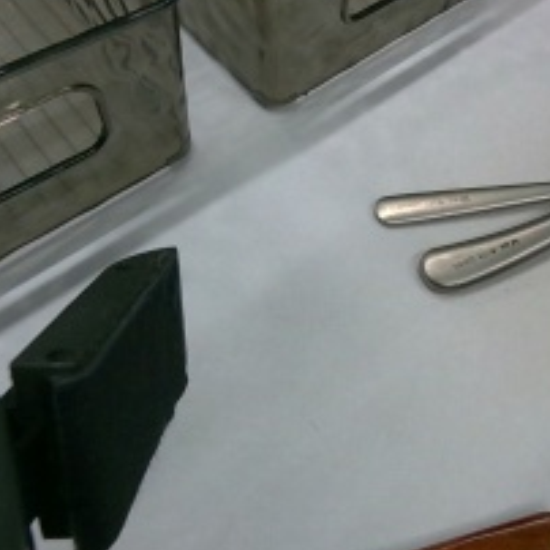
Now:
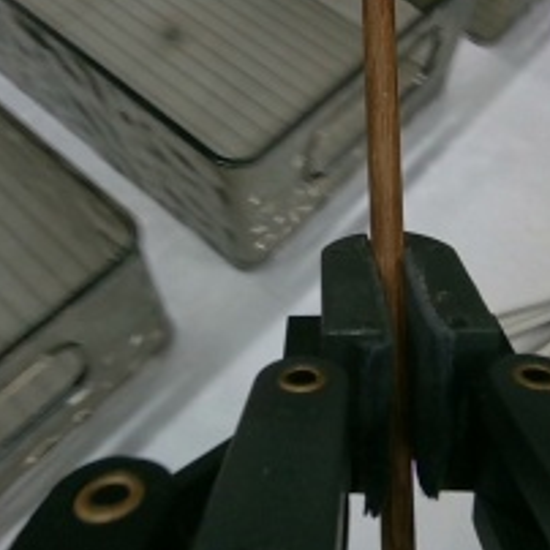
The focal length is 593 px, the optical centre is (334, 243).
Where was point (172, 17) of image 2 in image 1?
out of view
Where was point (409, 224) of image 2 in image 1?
[436, 97]
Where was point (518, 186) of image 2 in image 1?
[547, 81]
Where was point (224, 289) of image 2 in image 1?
[245, 122]
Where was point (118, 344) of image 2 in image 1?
[138, 124]
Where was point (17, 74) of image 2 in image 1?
out of view
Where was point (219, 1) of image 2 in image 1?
out of view
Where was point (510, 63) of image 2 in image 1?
out of view
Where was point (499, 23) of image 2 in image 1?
out of view
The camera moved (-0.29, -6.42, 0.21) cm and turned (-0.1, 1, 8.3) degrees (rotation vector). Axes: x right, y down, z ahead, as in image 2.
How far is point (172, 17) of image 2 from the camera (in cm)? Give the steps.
In image 1: out of view, so can't triangulate
Depth by eye ~ 31.6 cm
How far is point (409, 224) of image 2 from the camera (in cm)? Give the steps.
In image 1: (436, 97)
Lens distortion: small
With the camera's turn undone = (436, 97) rotated by (0.1, -1, -8.3) degrees = (403, 84)
Disparity in y = 84 - 224 = -140 px
Pixels from centre = 84 - 243 = -159 px
Depth = (focal length * move down - pixels from centre * move ahead) / disparity = (593 * (-6.42) - (-159) * 0.21) / (-140) = (-3807.06 - (-33.39)) / (-140) = -3773.67 / (-140) = 27.0 cm
